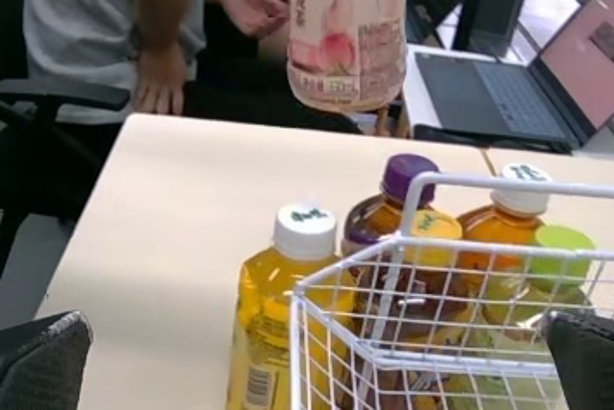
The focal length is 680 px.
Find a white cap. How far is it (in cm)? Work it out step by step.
Position in the image: (305, 236)
Edges: (274, 232), (336, 232)
Apparent span = 336 - 274 = 62 px
True span: about 3.1 cm
Distance from the camera = focal length * true span / apparent span = 680 * 3.1 / 62 = 34.0 cm
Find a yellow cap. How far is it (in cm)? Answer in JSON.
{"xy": [431, 224], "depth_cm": 34.2}
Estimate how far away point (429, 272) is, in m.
0.322
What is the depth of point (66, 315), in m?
0.098
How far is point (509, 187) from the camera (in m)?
0.356
